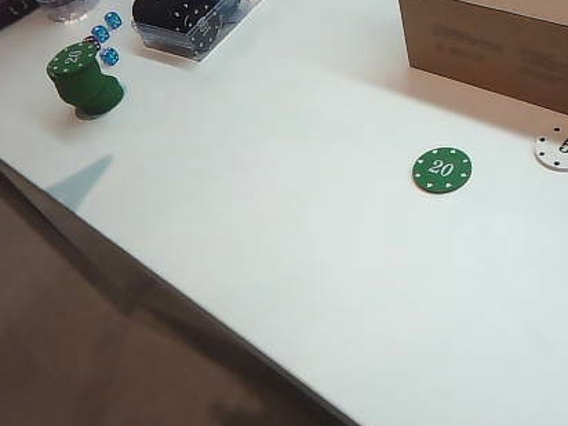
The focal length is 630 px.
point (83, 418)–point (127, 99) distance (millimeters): 852
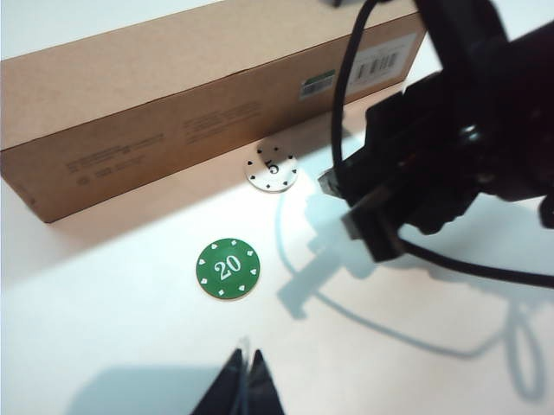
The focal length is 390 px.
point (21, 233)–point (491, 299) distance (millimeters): 291
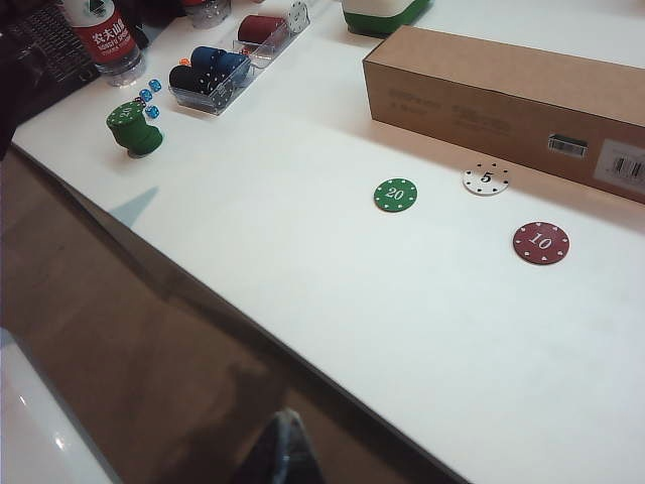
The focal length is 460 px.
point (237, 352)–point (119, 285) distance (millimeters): 491
